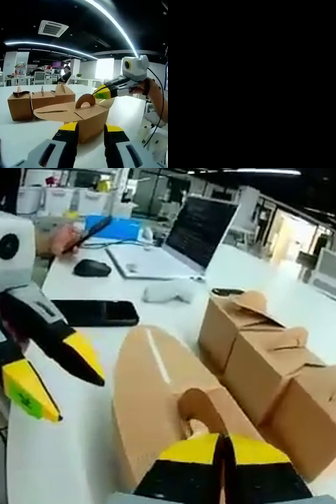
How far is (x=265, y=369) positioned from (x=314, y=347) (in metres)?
0.33

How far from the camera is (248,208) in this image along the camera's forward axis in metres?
4.96

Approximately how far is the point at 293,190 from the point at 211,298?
19.043 feet

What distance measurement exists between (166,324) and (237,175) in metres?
5.94

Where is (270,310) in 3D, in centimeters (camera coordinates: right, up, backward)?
(28.4, 7.0, -64.2)

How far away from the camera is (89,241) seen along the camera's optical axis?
3.092ft

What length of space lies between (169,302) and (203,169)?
19.048 ft

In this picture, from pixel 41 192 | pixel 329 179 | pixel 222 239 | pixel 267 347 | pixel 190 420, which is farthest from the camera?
pixel 329 179

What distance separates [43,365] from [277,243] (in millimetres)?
5841

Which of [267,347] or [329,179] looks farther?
[329,179]

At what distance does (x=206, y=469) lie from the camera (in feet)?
0.26

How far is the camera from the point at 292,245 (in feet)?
16.09

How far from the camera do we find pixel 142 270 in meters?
0.67

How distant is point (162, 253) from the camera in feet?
2.91

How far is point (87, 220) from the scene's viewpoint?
106.4 centimetres

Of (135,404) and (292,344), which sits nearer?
(135,404)

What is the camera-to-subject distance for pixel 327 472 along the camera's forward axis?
196 mm

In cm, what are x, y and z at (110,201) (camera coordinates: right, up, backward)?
(-58.4, 119.2, -196.0)

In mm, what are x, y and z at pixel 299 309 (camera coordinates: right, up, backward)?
(423, 84, -713)

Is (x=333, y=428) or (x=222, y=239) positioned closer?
(x=333, y=428)

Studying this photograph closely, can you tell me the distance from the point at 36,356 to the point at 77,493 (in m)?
0.20

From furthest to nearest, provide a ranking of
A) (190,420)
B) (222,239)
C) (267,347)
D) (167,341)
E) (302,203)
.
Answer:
1. (302,203)
2. (222,239)
3. (267,347)
4. (167,341)
5. (190,420)

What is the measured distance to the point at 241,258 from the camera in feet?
4.23
